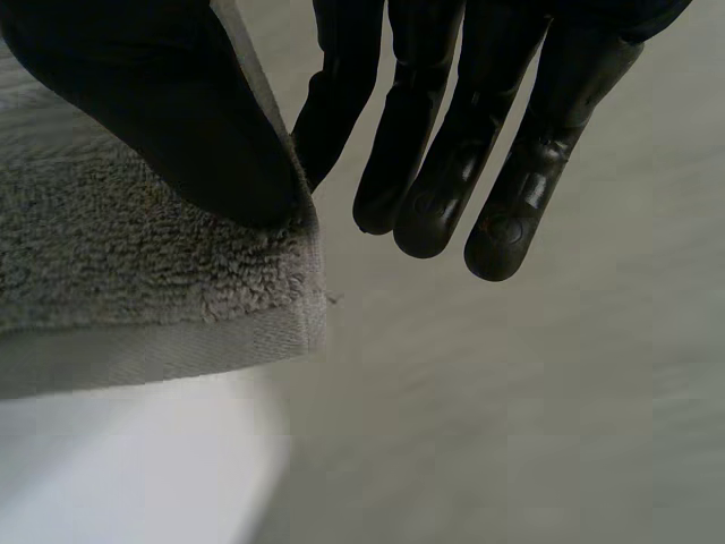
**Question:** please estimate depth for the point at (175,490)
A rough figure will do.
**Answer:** About 40 cm.

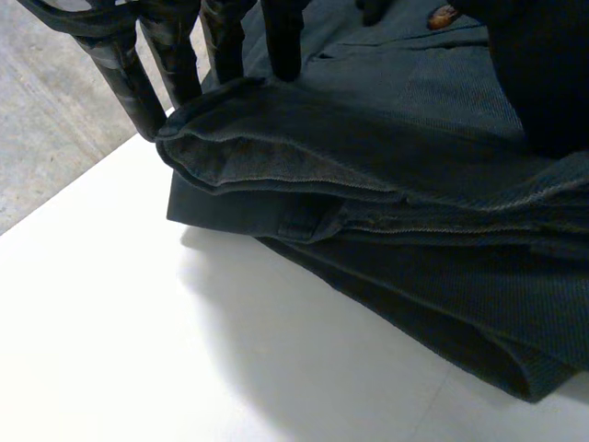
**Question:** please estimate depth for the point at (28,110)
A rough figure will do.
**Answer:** About 45 cm.

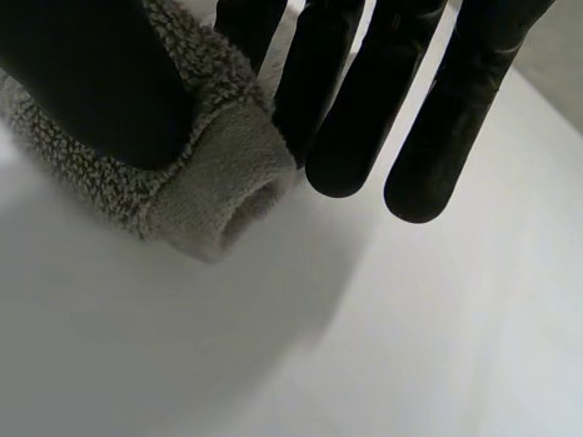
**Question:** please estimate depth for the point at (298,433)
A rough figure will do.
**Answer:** About 13 cm.

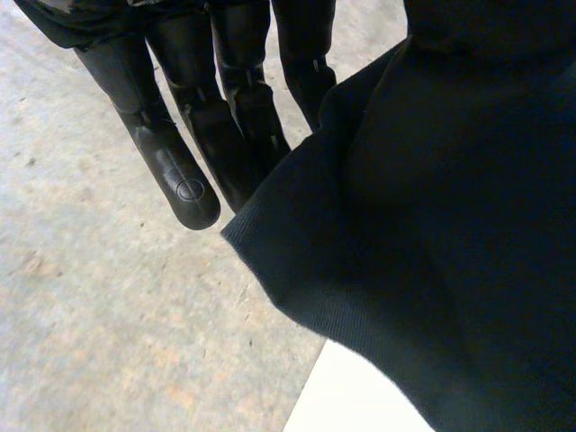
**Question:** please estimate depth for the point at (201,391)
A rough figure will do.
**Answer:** About 49 cm.

